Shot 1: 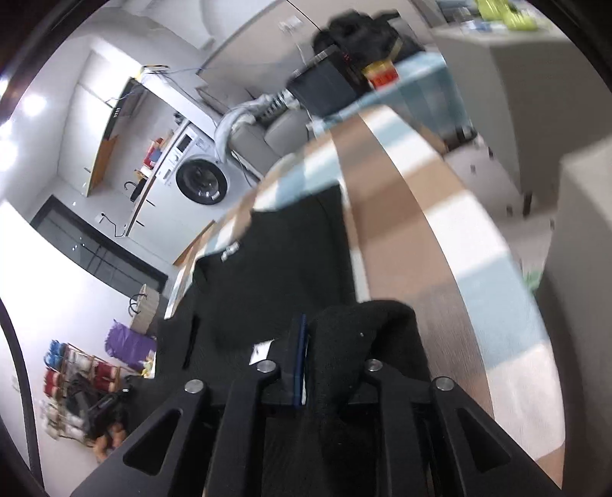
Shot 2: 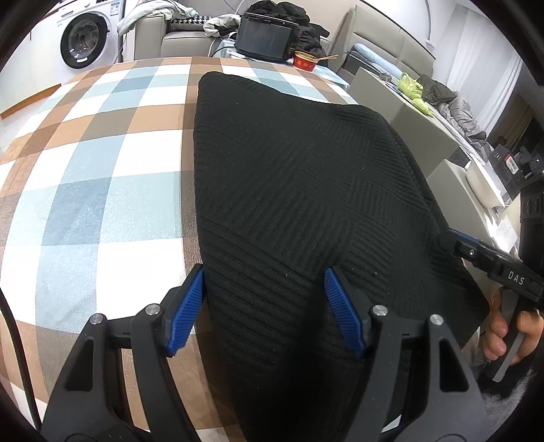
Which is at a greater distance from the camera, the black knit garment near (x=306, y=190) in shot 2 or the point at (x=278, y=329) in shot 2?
My answer is the black knit garment near (x=306, y=190) in shot 2.
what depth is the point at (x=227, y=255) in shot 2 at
It's 4.6 inches away.
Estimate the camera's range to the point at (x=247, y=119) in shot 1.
I'd say 50.8 inches.
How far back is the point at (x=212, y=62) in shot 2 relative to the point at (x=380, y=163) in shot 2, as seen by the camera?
Estimated 6.2 inches.
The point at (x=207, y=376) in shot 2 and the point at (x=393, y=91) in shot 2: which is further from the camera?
The farther one is the point at (x=393, y=91) in shot 2.
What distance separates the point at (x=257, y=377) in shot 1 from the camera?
It's roughly 2.8 inches from the lens.
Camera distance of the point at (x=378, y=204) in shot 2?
Approximately 6.7 inches.
